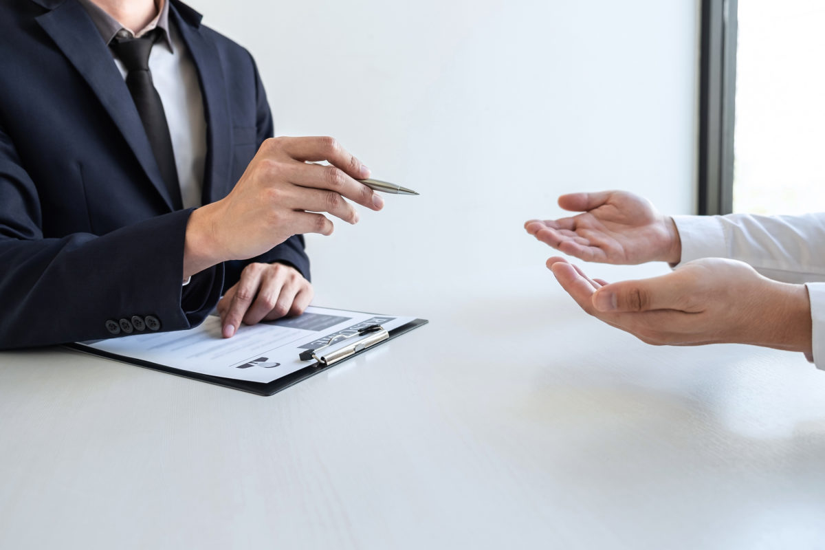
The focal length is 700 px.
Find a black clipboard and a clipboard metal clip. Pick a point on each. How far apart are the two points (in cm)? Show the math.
Black clipboard: pixel (244, 383), depth ~ 57.6 cm
Clipboard metal clip: pixel (346, 350), depth ~ 64.1 cm
Gap across the image ~ 8.1 cm
Depth gap = 64.1 - 57.6 = 6.5 cm
Total distance = sqrt(gap across the image**2 + depth gap**2) = sqrt(8.1**2 + 6.5**2) = 10.4 cm
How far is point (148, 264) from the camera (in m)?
0.662
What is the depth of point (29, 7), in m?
0.879
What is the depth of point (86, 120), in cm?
89.1
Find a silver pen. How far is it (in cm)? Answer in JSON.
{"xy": [382, 185], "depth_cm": 64.8}
